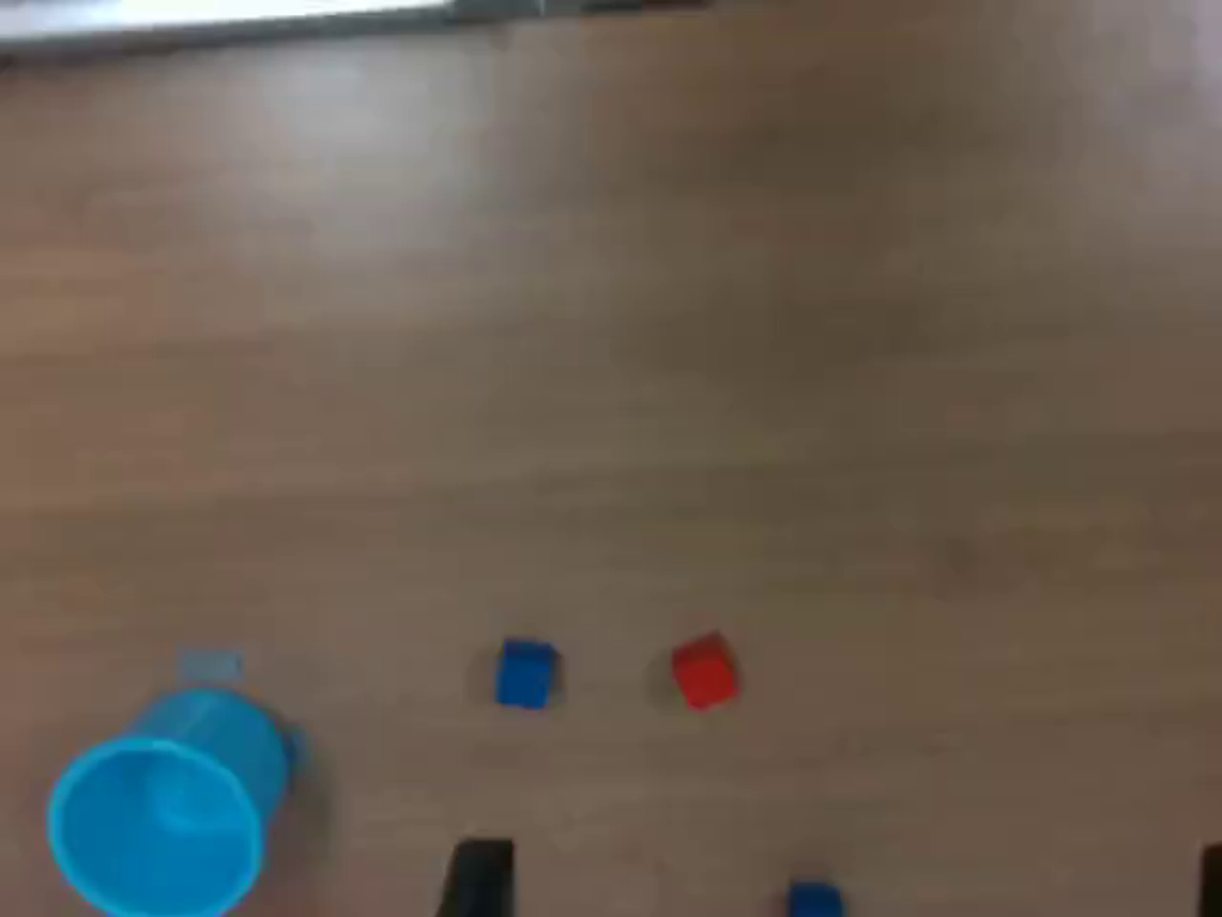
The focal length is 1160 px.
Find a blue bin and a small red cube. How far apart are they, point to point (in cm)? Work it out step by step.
Blue bin: at (159, 816), depth ≈ 60.9 cm
Small red cube: at (701, 663), depth ≈ 56.5 cm
Gap across the image ≈ 29.0 cm
Depth gap = 60.9 − 56.5 = 4.4 cm
Straight-line distance = √(gap across the image² + depth gap²) = √(29.0² + 4.4²) = 29.3 cm
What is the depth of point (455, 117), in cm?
52.9
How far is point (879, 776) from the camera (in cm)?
60.9
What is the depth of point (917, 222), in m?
0.538
